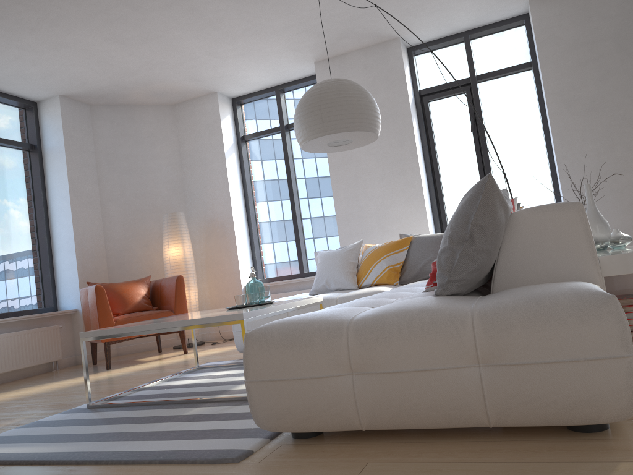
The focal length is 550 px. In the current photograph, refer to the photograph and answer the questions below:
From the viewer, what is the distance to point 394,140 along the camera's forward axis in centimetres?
587

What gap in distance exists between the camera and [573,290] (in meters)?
1.63

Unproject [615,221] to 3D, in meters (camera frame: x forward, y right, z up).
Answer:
(5.06, 2.76, 0.15)

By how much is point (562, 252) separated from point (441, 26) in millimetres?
4355

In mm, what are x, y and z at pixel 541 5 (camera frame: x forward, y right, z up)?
(5337, 2194, 2254)

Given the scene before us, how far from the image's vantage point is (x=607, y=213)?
200 inches

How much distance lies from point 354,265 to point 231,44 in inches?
101

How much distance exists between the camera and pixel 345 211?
6.06 m

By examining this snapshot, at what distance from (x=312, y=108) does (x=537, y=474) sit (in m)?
2.64

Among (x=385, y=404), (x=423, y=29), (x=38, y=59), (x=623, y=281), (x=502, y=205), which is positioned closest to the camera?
(x=385, y=404)

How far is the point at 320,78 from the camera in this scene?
6203 millimetres

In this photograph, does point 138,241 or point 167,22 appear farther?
point 138,241

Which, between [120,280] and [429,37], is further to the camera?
[120,280]

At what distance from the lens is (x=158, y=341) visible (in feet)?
19.8

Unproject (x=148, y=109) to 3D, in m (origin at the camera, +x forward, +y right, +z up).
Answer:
(6.83, -2.09, 1.60)

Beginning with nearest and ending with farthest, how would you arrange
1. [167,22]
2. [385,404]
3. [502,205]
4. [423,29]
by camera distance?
[385,404] → [502,205] → [167,22] → [423,29]

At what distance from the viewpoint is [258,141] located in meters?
7.01

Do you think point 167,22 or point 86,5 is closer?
point 86,5

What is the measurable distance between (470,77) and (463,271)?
4.46 meters

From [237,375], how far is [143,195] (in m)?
3.75

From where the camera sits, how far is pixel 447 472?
1.48 metres

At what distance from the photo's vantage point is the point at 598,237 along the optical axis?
313 centimetres

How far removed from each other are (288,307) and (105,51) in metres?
3.51
